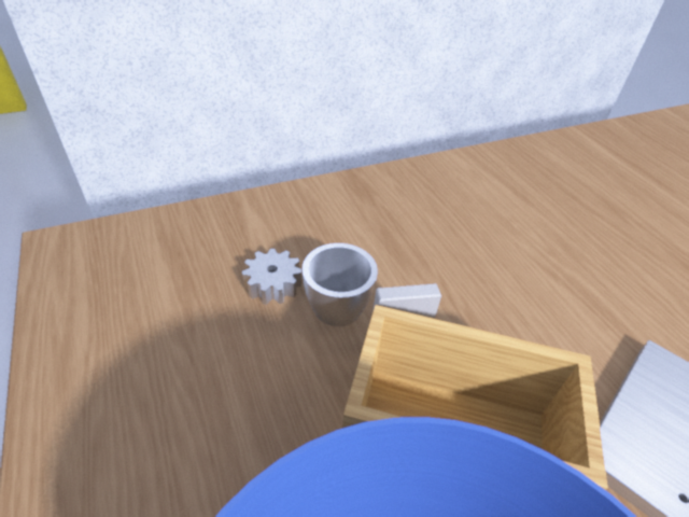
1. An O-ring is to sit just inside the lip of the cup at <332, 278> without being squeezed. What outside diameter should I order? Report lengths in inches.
1.6
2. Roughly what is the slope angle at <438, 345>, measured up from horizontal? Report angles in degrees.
90
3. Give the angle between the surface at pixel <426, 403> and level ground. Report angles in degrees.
0
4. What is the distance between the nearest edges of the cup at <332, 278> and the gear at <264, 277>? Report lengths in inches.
0.4
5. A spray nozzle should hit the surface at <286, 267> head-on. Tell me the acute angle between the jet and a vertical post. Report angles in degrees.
0
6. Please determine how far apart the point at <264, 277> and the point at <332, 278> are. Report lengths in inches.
1.9
